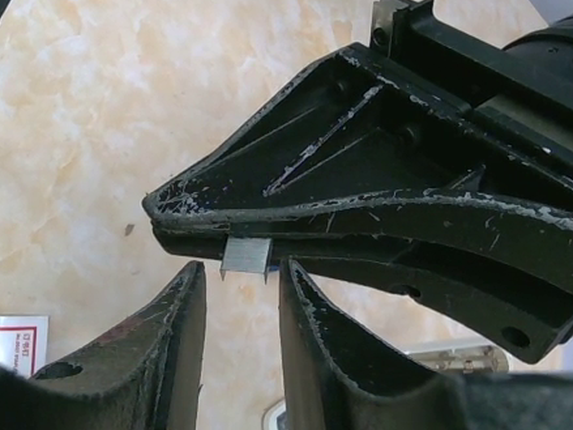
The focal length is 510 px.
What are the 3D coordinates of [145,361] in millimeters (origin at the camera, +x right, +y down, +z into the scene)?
(-22, 23, 78)

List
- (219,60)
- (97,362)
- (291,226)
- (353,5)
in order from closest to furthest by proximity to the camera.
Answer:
(97,362)
(291,226)
(219,60)
(353,5)

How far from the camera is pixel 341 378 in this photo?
72 mm

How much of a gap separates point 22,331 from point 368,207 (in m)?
0.189

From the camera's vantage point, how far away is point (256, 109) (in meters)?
0.387

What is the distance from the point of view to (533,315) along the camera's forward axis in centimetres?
14.1

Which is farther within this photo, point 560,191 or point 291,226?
point 291,226

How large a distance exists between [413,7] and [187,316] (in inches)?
4.46

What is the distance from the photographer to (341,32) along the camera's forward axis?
0.470m

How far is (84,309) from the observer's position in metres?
0.280

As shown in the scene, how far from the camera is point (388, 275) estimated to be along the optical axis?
0.157 meters

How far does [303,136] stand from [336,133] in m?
0.012

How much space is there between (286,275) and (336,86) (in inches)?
2.74

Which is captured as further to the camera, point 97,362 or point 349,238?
point 349,238

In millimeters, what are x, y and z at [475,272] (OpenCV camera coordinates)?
(53, 16, 148)

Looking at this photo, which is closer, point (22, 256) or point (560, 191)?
point (560, 191)

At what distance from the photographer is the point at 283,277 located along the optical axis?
0.135 meters

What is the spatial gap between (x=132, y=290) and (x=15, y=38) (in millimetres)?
159

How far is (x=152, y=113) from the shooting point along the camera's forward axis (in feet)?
1.074

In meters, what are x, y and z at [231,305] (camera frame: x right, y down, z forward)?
(-0.037, 0.061, 0.346)

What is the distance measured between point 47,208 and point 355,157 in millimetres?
194

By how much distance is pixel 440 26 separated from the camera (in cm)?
15.8

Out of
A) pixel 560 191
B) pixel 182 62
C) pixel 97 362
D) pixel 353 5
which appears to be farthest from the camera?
pixel 353 5
